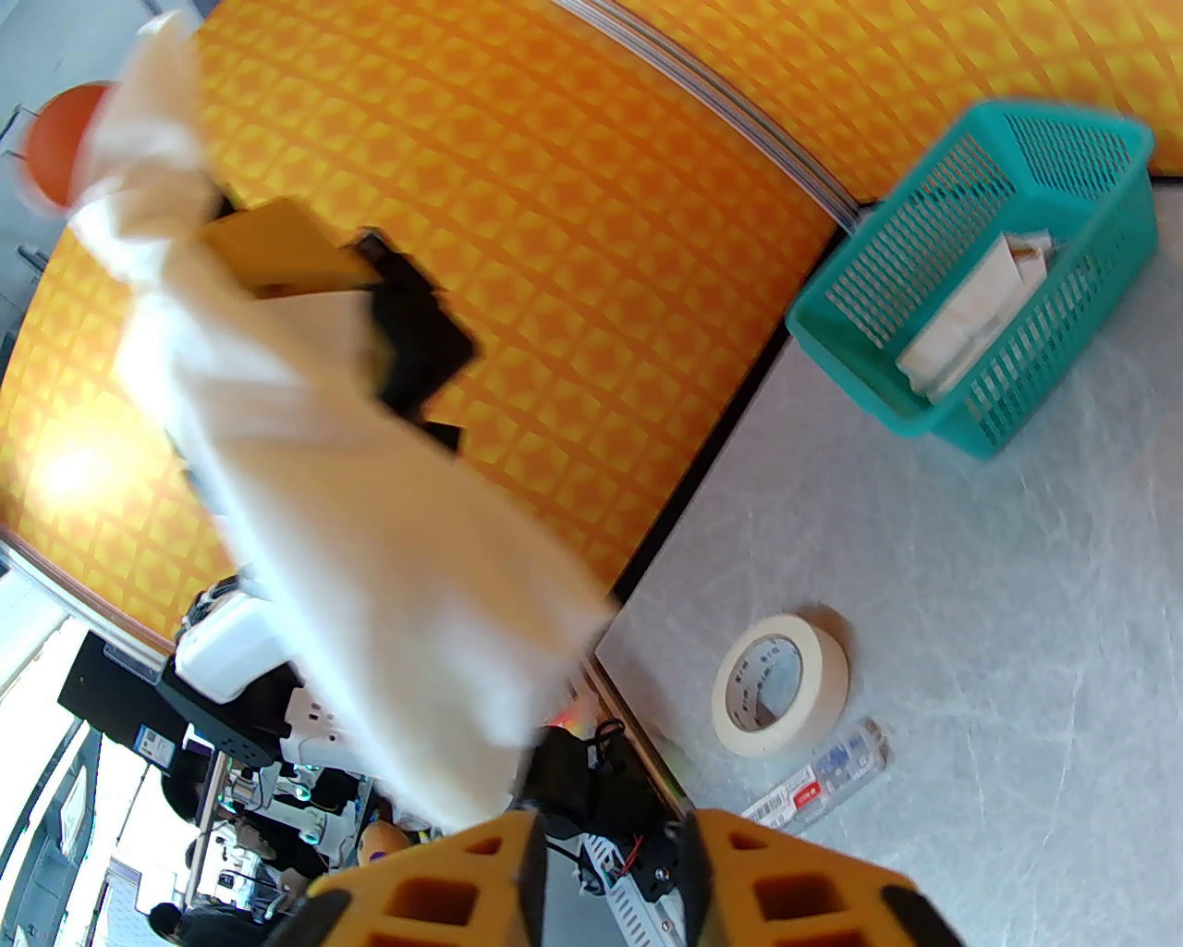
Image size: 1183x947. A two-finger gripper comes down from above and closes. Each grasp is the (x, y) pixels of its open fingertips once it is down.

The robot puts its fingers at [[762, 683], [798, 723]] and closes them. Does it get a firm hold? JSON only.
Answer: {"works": false, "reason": "too_narrow"}

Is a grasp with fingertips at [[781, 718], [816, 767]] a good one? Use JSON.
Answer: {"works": true}

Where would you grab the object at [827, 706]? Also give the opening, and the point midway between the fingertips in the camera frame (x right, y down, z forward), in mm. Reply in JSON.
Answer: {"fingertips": [[796, 676], [823, 617]], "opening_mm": 52, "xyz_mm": [168, 110, 473]}

